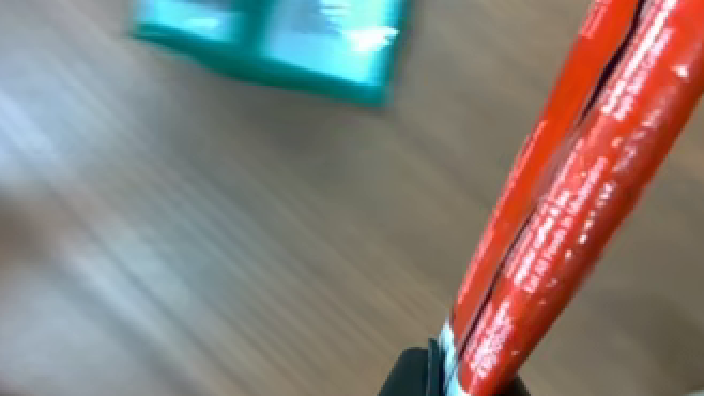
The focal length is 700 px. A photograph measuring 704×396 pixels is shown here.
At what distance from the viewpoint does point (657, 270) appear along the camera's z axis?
1.089 ft

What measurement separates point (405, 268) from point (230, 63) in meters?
0.143

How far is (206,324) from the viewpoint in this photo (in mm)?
406

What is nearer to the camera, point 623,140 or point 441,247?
point 623,140

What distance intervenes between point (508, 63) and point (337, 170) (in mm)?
107

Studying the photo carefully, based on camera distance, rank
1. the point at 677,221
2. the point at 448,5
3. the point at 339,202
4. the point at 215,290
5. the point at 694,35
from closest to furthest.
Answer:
1. the point at 694,35
2. the point at 677,221
3. the point at 448,5
4. the point at 339,202
5. the point at 215,290

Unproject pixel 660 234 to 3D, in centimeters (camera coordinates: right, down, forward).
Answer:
(15.3, 1.9, 33.0)

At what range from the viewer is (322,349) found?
0.387m

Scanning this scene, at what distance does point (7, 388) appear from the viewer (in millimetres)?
448

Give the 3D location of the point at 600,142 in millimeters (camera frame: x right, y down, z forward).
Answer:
(23, -5, 62)

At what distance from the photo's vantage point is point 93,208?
0.421 metres

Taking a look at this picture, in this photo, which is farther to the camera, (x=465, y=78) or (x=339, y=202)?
(x=339, y=202)

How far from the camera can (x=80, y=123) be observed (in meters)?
0.419

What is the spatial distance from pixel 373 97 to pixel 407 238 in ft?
0.250

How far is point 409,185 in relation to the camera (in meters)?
0.365

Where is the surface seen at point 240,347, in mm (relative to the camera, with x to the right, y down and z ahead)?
(-58, 81, 401)

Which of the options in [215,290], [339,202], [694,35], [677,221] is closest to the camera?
[694,35]

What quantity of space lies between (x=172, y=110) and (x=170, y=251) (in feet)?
0.258

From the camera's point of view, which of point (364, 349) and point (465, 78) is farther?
point (364, 349)

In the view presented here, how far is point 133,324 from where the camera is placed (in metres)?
0.420

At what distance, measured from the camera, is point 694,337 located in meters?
0.330

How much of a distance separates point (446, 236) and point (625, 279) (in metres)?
0.093

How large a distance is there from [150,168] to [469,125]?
181 mm
